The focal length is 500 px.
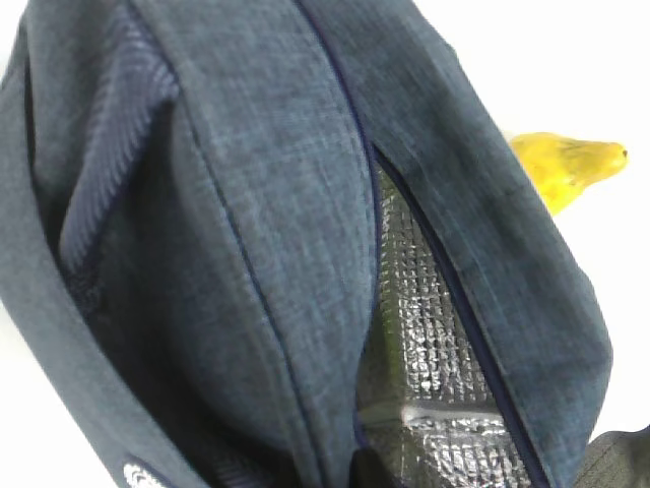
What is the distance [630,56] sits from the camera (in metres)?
0.523

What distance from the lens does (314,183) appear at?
0.103 m

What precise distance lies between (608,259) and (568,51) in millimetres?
200

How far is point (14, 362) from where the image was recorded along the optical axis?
24.7cm

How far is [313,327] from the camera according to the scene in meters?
0.096

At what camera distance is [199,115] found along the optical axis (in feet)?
0.307

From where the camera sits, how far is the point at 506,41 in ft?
1.461

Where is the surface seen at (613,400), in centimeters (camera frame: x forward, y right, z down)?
(41.2, 23.6, 14.1)

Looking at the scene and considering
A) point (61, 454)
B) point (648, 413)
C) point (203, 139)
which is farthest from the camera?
point (648, 413)

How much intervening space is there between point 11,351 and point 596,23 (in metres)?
0.567

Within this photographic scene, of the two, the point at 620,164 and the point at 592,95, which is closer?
the point at 620,164

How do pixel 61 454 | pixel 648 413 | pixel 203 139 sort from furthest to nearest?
pixel 648 413, pixel 61 454, pixel 203 139

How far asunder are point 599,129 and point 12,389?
1.645ft

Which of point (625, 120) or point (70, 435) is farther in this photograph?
point (625, 120)

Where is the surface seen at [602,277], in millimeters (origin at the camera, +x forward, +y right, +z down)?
(437, 241, 43)

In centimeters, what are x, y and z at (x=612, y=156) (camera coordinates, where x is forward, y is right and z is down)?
(30.4, 17.3, -4.3)

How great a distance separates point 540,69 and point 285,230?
43.8cm

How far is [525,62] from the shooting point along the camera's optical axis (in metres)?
0.450

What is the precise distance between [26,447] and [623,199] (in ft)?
1.632

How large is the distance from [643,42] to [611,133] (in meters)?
0.139

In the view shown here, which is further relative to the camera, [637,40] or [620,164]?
[637,40]

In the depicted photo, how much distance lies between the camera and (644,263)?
1.525 ft

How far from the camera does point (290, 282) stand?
0.314 ft
